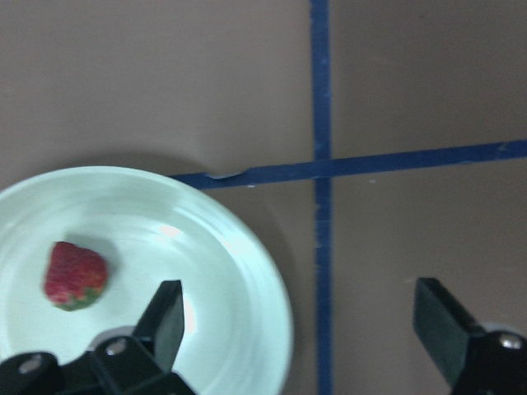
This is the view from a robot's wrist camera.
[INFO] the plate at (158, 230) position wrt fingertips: 0.073 m to the left, then 0.009 m up, then 0.050 m forward.
